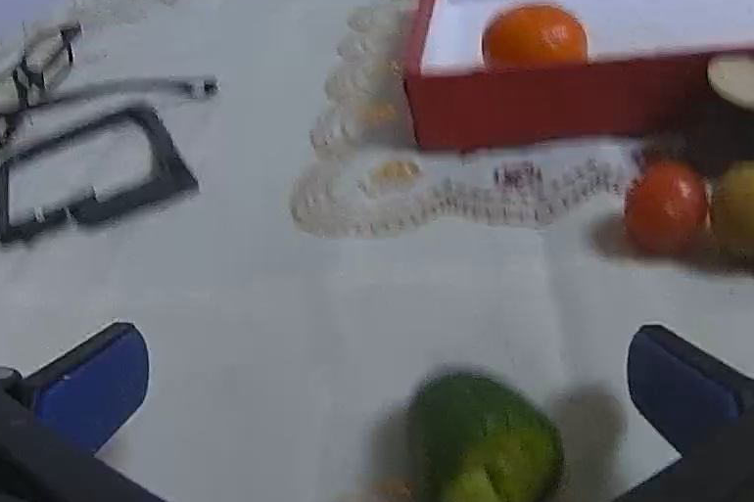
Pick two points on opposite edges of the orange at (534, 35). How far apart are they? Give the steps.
Real size ≈ 4.3 cm
Edges: (483, 35), (586, 35)
Size in the image = 586 - 483 = 103 px
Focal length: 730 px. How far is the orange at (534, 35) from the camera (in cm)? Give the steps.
Distance from the camera = focal length * real size / size in the image = 730 * 4.3 / 103 = 30.5 cm
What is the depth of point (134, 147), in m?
0.339
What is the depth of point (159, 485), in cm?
15.6
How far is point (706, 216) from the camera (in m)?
0.193
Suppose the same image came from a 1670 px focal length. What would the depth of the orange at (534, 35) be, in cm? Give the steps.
Distance from the camera = focal length * real size / size in the image = 1670 * 4.3 / 103 = 69.7 cm
